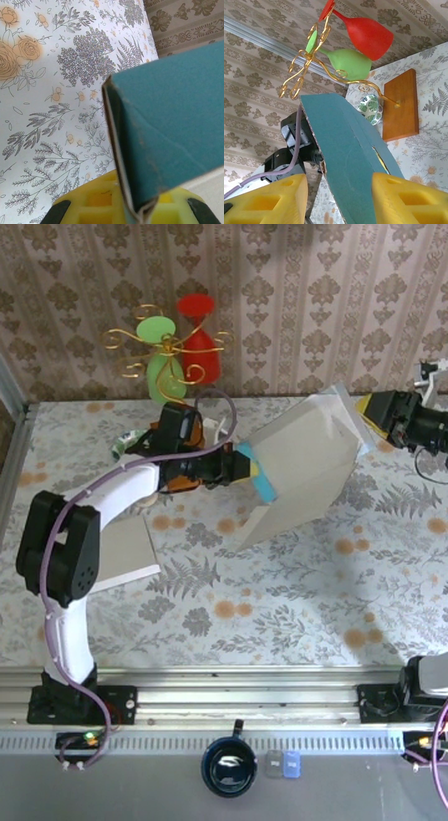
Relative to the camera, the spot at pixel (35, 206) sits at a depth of 8.5 inches.
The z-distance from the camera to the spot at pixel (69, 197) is 2.6 inches.
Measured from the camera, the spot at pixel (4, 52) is 8.2 inches away.
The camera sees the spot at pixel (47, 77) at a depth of 9.8 inches.
